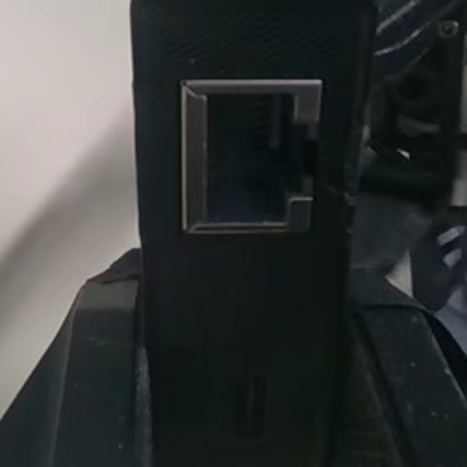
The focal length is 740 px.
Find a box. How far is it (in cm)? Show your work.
Position in the image: (249, 327)
Endpoints: (138, 210), (351, 210)
Span in pixels = 351 − 138 = 213 px
True span ≈ 2.1 cm
Depth = focal length × true span ÷ span in pixels = 740 × 2.1 ÷ 213 = 7.3 cm
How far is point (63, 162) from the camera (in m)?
0.285
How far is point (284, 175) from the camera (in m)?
0.072
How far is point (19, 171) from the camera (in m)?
0.263
